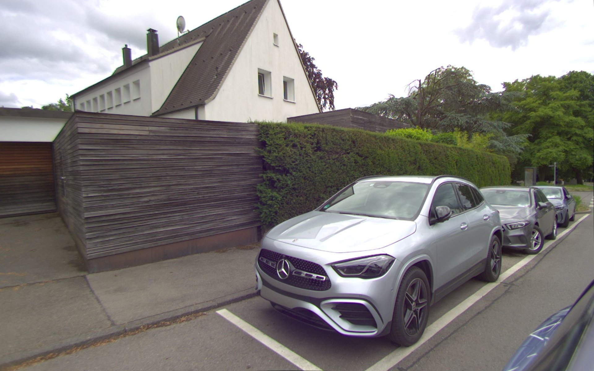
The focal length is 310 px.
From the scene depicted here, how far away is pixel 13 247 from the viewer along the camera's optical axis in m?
5.40

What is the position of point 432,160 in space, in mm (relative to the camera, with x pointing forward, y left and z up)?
(10578, -4822, 712)

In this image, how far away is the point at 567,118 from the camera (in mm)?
40109

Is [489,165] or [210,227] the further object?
[489,165]

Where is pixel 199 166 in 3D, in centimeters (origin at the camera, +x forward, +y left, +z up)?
(557, 169, 26)

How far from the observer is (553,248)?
701cm

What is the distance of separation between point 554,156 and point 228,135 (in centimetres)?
4665

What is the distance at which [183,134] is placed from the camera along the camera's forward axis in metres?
5.34

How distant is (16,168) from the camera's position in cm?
817

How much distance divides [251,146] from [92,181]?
2.82m

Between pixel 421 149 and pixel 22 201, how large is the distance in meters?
11.8

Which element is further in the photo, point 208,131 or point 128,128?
point 208,131

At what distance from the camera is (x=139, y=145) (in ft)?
16.0

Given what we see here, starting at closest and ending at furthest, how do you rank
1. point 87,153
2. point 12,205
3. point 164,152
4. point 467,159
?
point 87,153 → point 164,152 → point 12,205 → point 467,159

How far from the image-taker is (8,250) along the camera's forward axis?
524 cm

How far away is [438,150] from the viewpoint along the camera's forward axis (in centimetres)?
1087

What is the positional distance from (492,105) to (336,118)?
56.4 feet

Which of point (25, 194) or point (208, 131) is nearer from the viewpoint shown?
point (208, 131)

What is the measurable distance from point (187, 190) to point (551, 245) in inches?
329

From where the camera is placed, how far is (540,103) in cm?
4361

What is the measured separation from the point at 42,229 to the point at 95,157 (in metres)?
3.58

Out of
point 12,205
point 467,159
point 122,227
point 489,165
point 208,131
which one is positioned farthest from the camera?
point 489,165

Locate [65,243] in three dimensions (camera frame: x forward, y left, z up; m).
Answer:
(5.63, 4.17, -1.09)
